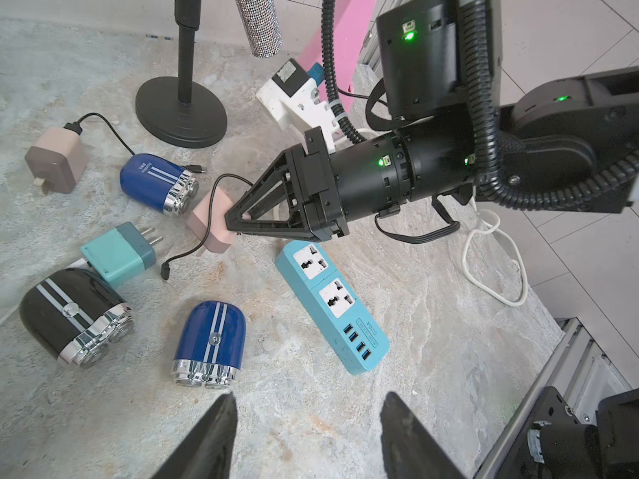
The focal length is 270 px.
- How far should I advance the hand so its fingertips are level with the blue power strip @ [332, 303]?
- The remaining forward travel before the fingers are even with the blue power strip @ [332, 303] is 18.5cm.
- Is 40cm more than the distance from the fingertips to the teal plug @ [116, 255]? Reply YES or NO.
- YES
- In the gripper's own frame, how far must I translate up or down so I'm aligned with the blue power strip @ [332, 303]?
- In the tool frame, the vertical correction needed to align with the blue power strip @ [332, 303] is 10.4cm down.
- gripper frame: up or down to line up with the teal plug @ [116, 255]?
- To aim directly at the teal plug @ [116, 255], the end effector must shift, in its own frame, down.
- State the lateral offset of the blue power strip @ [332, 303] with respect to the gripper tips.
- The lateral offset of the blue power strip @ [332, 303] from the gripper fingertips is 2.6cm to the right.
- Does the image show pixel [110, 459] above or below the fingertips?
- Pixel [110, 459] appears below the fingertips in the image.
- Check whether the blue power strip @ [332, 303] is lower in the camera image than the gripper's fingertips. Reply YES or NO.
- NO.
